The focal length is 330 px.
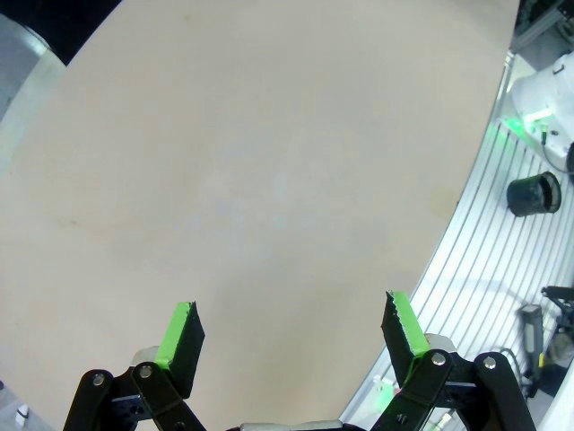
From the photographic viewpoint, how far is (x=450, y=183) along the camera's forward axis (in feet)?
1.39

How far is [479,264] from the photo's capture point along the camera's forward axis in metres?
0.57

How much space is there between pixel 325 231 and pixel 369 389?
13.19 inches

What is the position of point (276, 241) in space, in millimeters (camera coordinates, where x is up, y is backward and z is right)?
(-25, -394, -12)

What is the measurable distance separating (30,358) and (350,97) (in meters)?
0.61

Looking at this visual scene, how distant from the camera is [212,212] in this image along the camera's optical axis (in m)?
0.39

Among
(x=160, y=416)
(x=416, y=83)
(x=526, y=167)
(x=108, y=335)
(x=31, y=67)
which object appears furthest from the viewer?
(x=31, y=67)

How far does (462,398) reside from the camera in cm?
8.5

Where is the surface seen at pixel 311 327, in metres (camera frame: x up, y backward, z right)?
(-0.133, -0.389, 0.031)

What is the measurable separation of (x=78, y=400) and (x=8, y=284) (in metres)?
0.46

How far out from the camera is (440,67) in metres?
0.44

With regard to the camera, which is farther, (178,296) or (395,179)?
(395,179)

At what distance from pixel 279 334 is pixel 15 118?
1.91 metres

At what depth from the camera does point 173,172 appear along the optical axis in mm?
390

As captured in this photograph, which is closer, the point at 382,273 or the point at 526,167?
the point at 382,273

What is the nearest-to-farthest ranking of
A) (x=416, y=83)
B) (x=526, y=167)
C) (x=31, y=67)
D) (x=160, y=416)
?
(x=160, y=416) < (x=416, y=83) < (x=526, y=167) < (x=31, y=67)

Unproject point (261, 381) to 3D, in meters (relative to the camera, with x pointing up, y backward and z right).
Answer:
(-0.204, -0.378, -0.032)

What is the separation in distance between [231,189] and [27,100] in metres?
1.79

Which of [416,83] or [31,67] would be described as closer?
[416,83]

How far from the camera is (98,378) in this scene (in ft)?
0.28

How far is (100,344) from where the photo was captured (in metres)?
0.36

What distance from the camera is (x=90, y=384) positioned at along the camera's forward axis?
81 mm

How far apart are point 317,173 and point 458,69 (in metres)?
0.31
